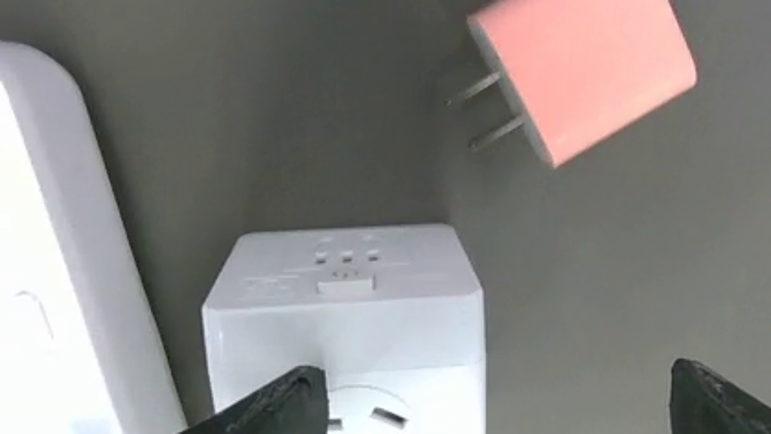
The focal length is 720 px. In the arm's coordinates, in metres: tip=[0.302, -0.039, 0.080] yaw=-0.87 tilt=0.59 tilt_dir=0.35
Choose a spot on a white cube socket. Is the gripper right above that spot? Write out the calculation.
White cube socket: pixel (376, 306)
Going straight down, the gripper lands at: (485, 363)
Gap right in the picture ≈ -0.023 m
Gap up in the picture ≈ 0.015 m
Picture right, in the arm's axes = (cos(yaw), sin(yaw)) = (cos(-0.87), sin(-0.87)) = (0.645, -0.764)
Picture up, in the arm's axes = (-sin(yaw), cos(yaw)) = (0.764, 0.645)
Move = gap right · picture right + gap up · picture up = -0.023 · (0.645, -0.764) + 0.015 · (0.764, 0.645) = (-0.003, 0.027) m
Goal = tip + move = (0.302, -0.039) + (-0.003, 0.027) = (0.299, -0.012) m
Length of the move = √((-0.003)² + 0.027²) = 0.027 m
Lined up (within 0.02 m)? 0.027 ≥ 0.02, so no
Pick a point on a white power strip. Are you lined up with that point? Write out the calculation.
White power strip: pixel (28, 359)
Going straight down, the gripper lands at: (485, 363)
Gap right in the picture ≈ -0.099 m
Gap up in the picture ≈ 0.001 m
Picture right, in the arm's axes = (cos(yaw), sin(yaw)) = (cos(-0.87), sin(-0.87)) = (0.645, -0.764)
Picture up, in the arm's axes = (-sin(yaw), cos(yaw)) = (0.764, 0.645)
Move = gap right · picture right + gap up · picture up = -0.099 · (0.645, -0.764) + 0.001 · (0.764, 0.645) = (-0.063, 0.076) m
Goal = tip + move = (0.302, -0.039) + (-0.063, 0.076) = (0.239, 0.037) m
Length of the move = √((-0.063)² + 0.076²) = 0.099 m
Lined up (within 0.02 m)? 0.099 ≥ 0.02, so no
